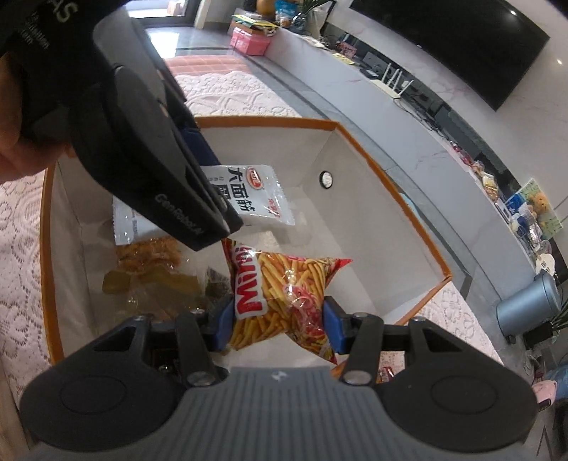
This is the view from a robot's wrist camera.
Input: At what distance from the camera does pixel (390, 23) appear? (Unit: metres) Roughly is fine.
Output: 1.16 metres
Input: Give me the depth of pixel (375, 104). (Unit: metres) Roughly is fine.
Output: 1.40 metres
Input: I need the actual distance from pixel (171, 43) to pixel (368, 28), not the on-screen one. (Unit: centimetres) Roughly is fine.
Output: 149 centimetres
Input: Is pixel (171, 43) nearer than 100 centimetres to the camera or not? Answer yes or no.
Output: no
